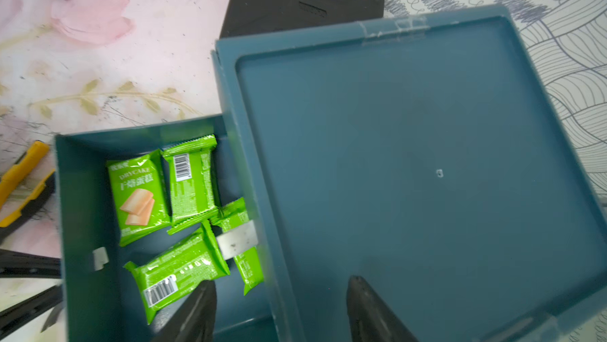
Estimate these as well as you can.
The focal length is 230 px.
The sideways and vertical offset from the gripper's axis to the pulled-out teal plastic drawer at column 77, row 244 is 0.158 m to the left and 0.044 m down.
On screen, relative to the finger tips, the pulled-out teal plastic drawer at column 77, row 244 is higher.
